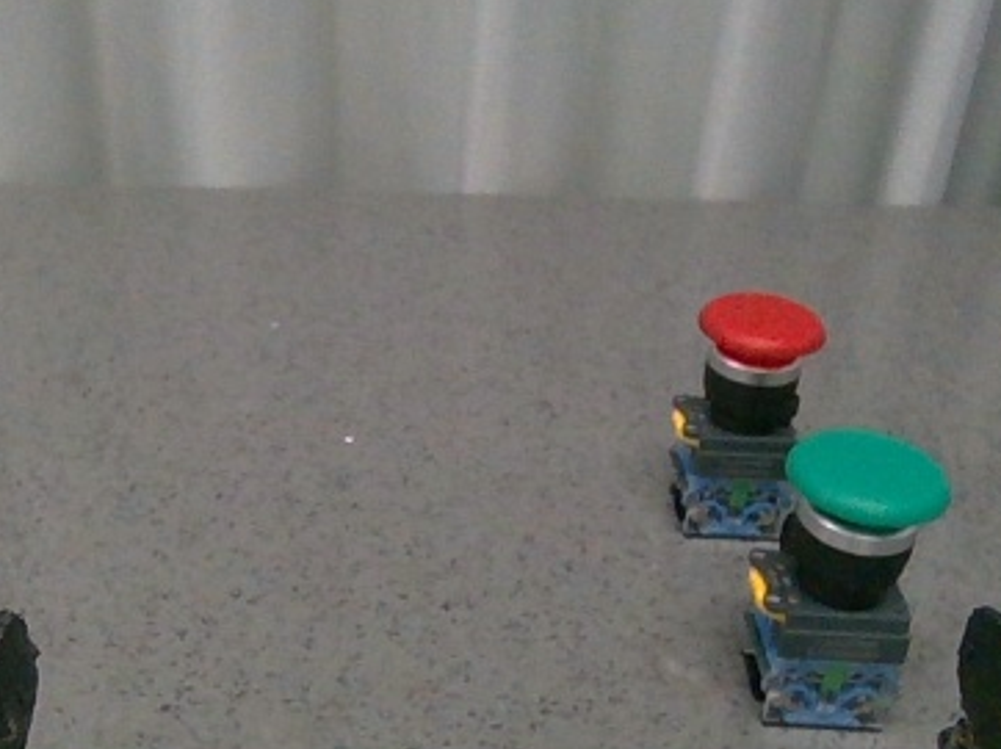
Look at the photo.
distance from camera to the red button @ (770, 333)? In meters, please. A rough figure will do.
Close to 0.34 meters.
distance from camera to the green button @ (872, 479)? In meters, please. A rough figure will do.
Close to 0.26 meters.
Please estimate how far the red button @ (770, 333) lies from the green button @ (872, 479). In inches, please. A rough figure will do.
roughly 4 inches
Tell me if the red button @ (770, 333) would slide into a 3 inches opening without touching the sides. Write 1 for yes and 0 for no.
1
